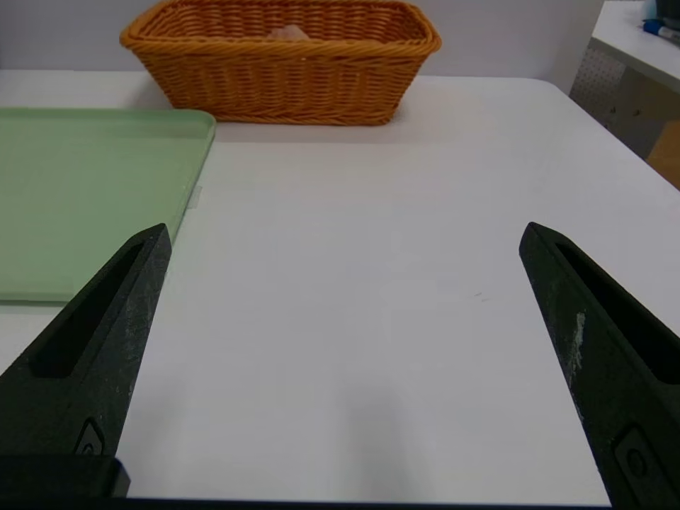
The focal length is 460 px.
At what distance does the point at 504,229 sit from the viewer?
0.344m

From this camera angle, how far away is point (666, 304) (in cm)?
29.2

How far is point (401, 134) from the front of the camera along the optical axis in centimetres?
46.2

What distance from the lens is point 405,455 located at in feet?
0.669

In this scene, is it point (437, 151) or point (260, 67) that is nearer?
point (260, 67)

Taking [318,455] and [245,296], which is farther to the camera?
[245,296]

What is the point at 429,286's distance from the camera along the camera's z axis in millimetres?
290

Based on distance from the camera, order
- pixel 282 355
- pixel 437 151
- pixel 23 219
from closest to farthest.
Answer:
pixel 282 355
pixel 23 219
pixel 437 151

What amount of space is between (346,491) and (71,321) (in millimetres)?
148

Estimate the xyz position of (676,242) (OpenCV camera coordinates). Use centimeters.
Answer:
(23.9, -0.9, 34.4)

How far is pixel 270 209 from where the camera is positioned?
0.346m

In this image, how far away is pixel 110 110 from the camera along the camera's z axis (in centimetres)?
44.3

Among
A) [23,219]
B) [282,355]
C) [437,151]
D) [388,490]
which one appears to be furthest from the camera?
[437,151]

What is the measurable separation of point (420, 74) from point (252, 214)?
1.220ft

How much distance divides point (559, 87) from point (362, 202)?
425 mm

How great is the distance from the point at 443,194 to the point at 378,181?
0.053 meters

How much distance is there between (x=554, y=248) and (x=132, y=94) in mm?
521

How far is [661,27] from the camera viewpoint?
2.632 ft

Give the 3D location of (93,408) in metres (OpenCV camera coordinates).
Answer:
(-0.041, 0.025, 0.072)

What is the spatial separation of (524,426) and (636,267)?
16.5 cm

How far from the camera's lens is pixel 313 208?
351mm

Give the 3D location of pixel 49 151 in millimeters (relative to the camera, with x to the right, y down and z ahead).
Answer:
(-261, -93, 393)

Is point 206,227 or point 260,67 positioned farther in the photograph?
point 260,67
